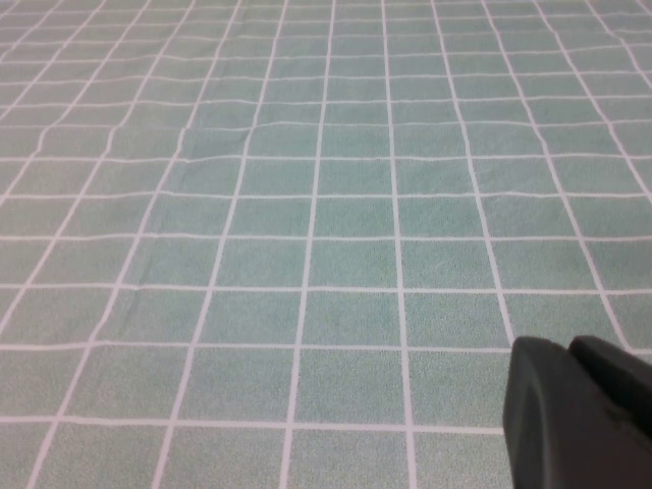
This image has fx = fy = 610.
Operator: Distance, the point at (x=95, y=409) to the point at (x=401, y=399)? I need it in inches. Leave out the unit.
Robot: 4.9
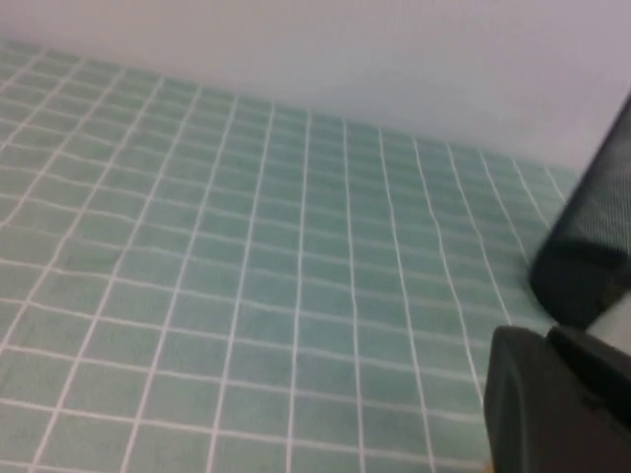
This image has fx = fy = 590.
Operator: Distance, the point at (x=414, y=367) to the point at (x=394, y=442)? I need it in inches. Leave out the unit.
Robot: 2.7
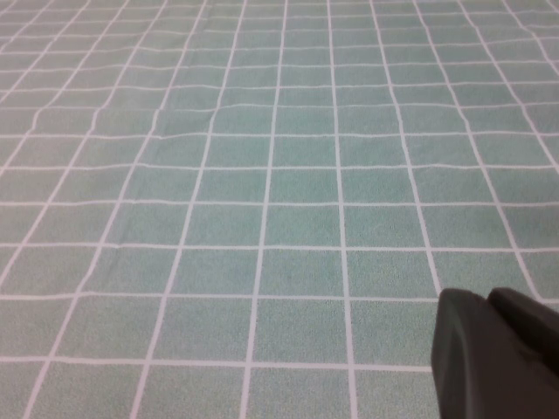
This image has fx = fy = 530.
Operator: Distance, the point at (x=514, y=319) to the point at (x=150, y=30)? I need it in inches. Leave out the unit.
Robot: 20.0
